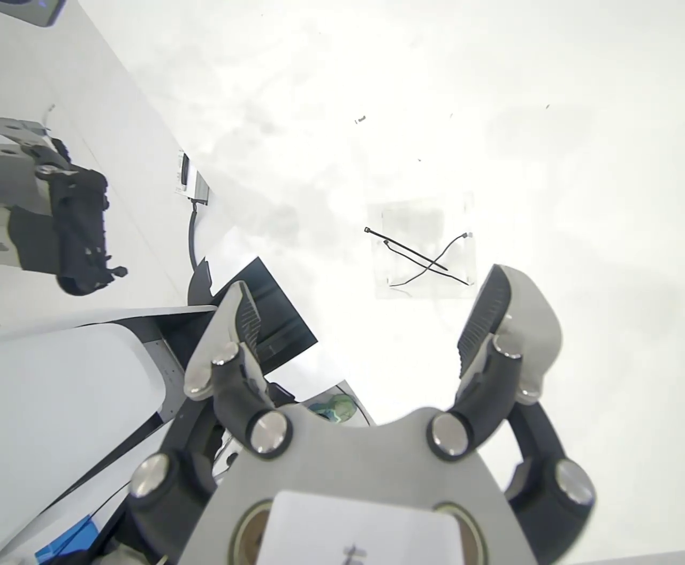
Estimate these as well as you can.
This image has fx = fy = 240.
The spot at x=611, y=119 is how far from the camera?
=> 19.2 cm
If you stretched a string from the spot at x=436, y=307 straight to the spot at x=611, y=119, how long would it be?
=> 21.5 cm
Tell me if the spot at x=640, y=496 is beyond 16 cm from the camera. True or false?
=> True
